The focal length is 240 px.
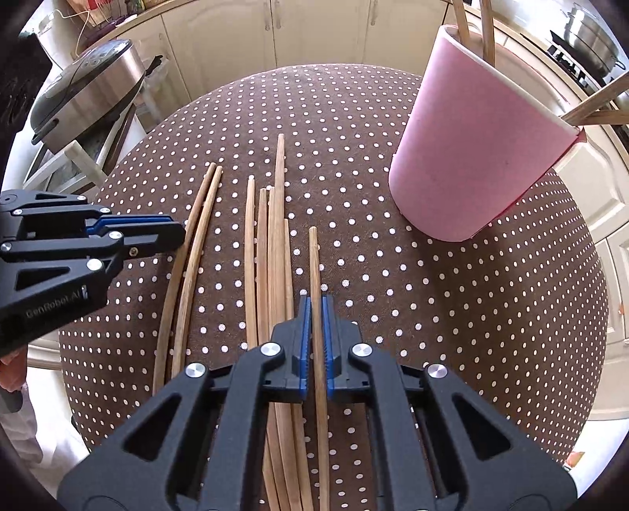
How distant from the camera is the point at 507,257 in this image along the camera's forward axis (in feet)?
0.480

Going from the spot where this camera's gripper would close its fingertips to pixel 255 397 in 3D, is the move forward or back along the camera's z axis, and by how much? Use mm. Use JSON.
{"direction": "back", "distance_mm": 74}

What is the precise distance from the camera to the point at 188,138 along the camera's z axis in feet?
0.609

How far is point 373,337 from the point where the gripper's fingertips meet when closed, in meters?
0.037

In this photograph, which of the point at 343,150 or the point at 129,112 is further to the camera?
the point at 129,112

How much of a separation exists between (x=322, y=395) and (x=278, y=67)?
117.7 centimetres

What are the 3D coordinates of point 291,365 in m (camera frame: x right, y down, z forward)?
(-0.008, 0.041, 0.075)

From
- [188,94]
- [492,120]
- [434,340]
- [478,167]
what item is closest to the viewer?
[492,120]

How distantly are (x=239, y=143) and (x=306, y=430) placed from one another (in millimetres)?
212

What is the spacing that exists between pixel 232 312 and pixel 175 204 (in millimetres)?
95

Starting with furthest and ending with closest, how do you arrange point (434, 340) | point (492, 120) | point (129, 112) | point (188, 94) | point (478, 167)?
point (188, 94) → point (129, 112) → point (434, 340) → point (478, 167) → point (492, 120)

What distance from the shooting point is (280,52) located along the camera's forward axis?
0.805m

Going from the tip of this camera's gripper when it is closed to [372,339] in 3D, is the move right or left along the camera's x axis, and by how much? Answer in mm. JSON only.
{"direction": "right", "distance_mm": 32}

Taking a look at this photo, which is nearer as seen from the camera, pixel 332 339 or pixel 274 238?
pixel 332 339

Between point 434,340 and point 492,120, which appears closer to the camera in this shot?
point 492,120

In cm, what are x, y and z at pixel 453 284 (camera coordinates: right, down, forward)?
(9.2, 2.8, 14.2)

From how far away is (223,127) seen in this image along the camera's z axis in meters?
0.191

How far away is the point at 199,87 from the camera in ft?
2.726

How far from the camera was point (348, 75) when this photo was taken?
0.709 feet

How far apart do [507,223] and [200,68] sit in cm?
113.3

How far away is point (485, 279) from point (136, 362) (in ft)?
0.795

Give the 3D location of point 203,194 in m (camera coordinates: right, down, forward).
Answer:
(-0.083, -0.036, 0.164)

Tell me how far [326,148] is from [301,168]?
0.029 metres

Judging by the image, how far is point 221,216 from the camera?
0.526 feet

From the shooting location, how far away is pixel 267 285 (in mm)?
141

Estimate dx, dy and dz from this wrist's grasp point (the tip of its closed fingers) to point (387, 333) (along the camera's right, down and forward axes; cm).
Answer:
(4.2, 1.7, 0.2)

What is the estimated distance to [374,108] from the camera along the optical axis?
202 mm
